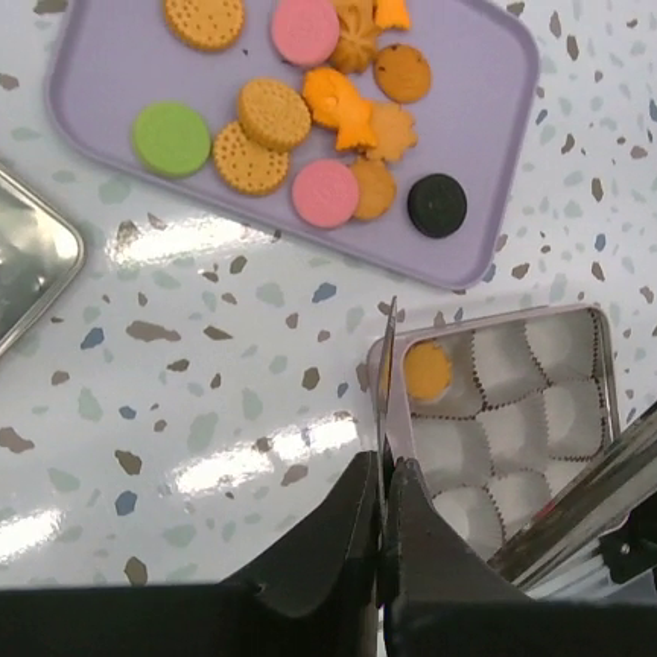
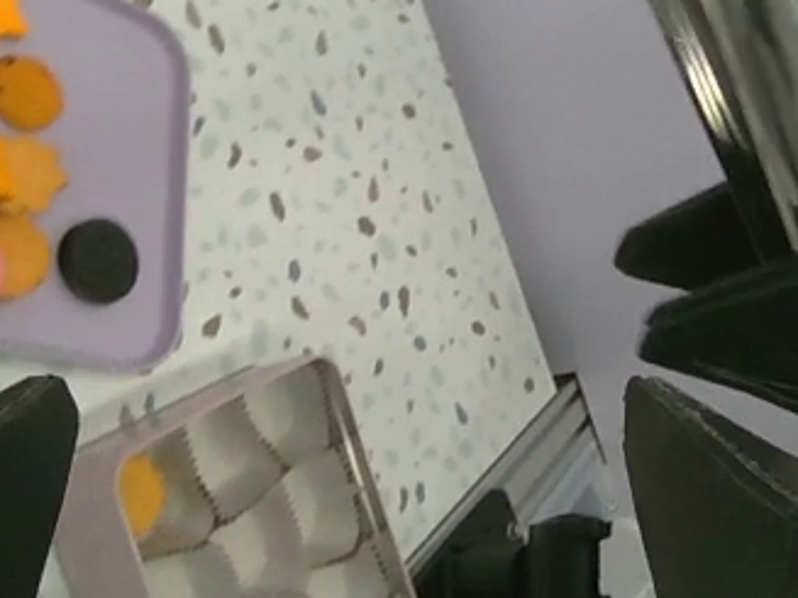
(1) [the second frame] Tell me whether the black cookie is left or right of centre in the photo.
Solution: Left.
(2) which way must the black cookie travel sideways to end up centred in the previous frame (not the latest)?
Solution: Left.
